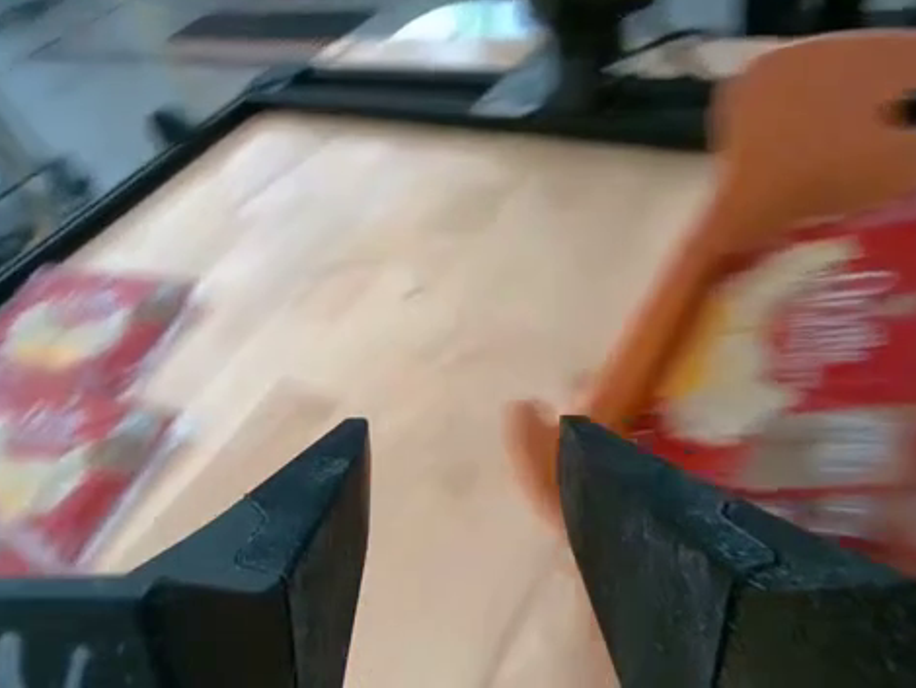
the red popcorn bag at [38, 462] distance from fingertips (cm):
34.0
tool-frame move to the orange basket at [825, 152] (cm):
18.2 right, 3.9 up, 20.6 forward
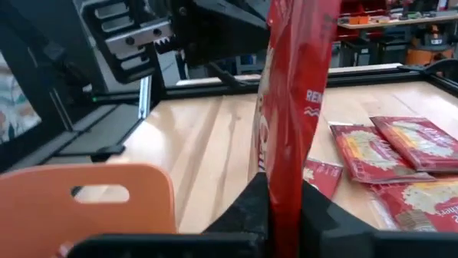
the red packet at [321, 173] distance from fingertips (cm):
25.9
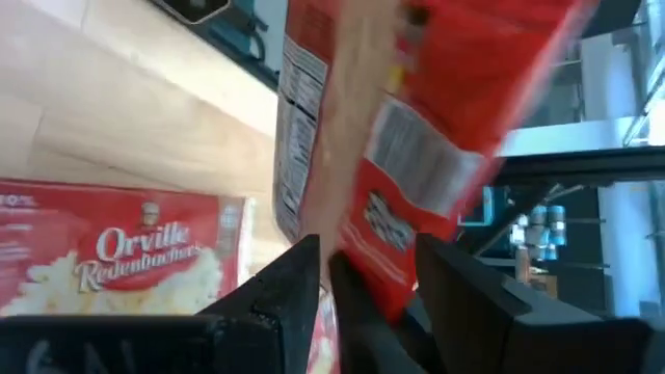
the popcorn bag at [414, 76] distance from fingertips (cm):
5.7
